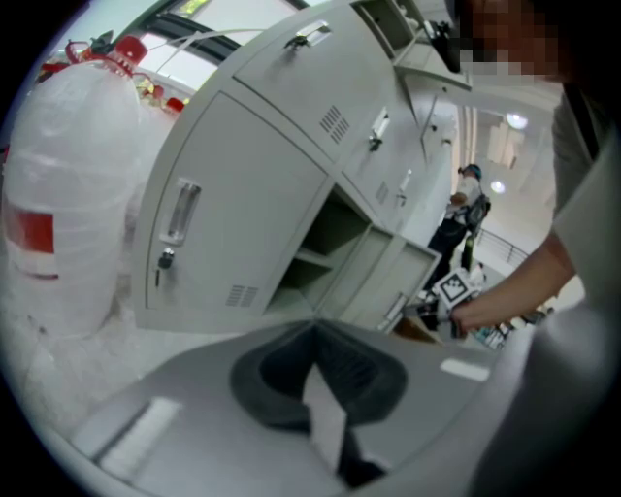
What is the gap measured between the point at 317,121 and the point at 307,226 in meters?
0.229

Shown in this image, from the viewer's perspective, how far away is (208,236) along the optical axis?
22.8 cm

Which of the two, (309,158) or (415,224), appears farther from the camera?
(415,224)

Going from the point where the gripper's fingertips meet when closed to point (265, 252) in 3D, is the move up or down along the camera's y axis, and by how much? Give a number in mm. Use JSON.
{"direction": "up", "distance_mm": 46}

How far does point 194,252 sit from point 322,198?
290mm

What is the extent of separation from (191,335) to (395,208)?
81.5 centimetres

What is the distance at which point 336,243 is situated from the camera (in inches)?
23.72

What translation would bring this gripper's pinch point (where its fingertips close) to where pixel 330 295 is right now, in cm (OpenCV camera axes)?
(6.6, 12.8, 44.7)

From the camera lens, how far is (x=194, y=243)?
0.714 feet

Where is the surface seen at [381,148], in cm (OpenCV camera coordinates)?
(21.2, -30.7, 36.4)

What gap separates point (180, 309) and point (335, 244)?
0.549 metres

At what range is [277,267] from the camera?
13.76 inches

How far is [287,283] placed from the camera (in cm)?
68.2

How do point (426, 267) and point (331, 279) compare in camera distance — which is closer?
point (426, 267)

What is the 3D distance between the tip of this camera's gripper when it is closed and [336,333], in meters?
0.023

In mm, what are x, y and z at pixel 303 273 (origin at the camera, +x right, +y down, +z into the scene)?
(-39, 112, 683)

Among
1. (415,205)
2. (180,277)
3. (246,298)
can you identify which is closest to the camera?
(180,277)

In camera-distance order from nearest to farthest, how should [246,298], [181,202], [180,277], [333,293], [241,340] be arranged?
[241,340] < [181,202] < [180,277] < [246,298] < [333,293]

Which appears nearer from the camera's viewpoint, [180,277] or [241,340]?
[241,340]

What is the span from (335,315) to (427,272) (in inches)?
13.97

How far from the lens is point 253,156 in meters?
0.213

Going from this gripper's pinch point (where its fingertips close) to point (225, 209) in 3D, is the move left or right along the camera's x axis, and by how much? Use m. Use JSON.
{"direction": "left", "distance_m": 0.156}

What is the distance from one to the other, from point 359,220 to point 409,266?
249 millimetres

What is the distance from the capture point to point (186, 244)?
210 millimetres

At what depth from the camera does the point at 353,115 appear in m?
0.268

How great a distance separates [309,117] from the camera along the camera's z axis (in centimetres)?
22.5

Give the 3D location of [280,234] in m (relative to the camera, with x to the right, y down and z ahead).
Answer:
(-0.067, -0.033, 0.313)
